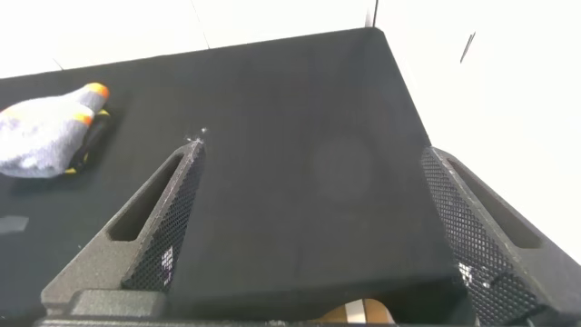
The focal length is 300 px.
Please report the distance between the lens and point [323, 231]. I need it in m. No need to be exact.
~0.45 metres
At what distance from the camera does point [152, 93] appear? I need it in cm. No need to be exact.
~69 centimetres
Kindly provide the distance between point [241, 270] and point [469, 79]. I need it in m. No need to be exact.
~0.41 metres
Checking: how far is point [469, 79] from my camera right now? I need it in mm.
~392 millimetres
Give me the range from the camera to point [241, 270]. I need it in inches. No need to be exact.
~17 inches
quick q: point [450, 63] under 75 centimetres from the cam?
Yes
